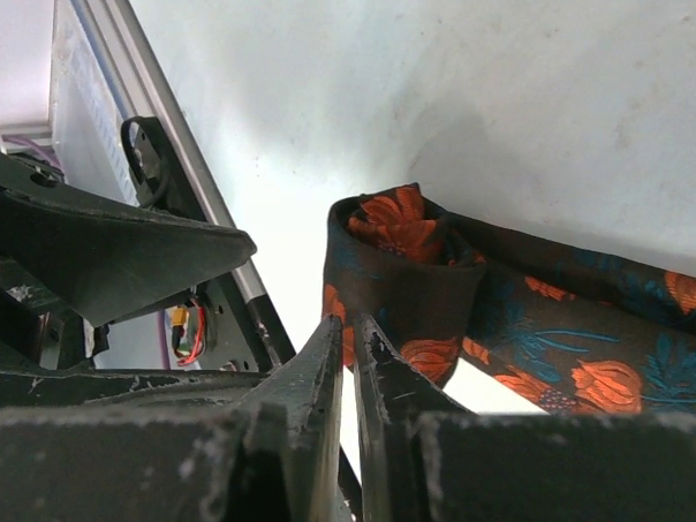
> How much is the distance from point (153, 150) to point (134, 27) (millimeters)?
Around 94 millimeters
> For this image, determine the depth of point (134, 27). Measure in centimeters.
Around 35.1 centimeters
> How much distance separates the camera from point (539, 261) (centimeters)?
Around 15.2 centimeters
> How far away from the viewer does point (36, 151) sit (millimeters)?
Around 591 millimeters
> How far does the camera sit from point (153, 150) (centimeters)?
Around 33.8 centimeters
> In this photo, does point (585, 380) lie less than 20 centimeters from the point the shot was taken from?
Yep
